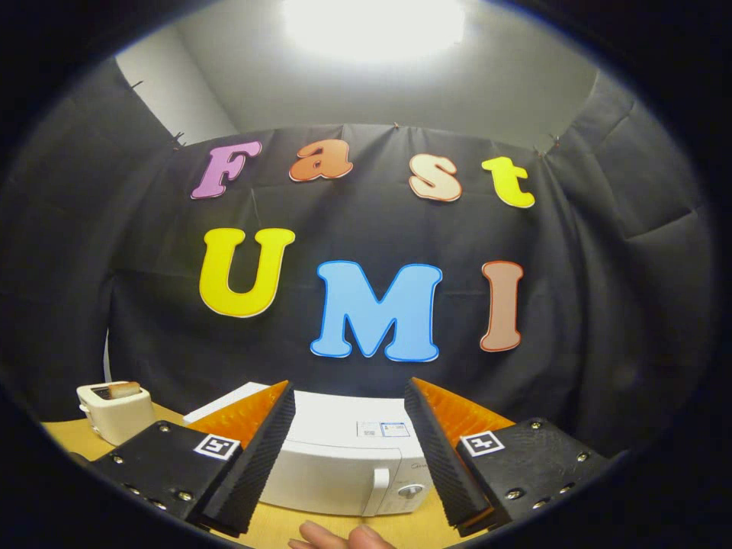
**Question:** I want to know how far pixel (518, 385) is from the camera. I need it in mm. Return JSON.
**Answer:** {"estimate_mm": 583}

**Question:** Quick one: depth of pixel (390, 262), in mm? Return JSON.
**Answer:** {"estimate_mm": 669}

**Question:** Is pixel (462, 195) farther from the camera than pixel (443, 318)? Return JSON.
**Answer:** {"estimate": true}

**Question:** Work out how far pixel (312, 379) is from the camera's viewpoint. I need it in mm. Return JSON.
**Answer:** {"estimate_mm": 586}

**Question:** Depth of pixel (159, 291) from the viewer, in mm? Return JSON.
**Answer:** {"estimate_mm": 613}

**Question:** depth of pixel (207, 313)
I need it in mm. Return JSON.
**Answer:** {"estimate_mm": 616}

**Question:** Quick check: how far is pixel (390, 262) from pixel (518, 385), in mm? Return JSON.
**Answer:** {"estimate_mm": 582}

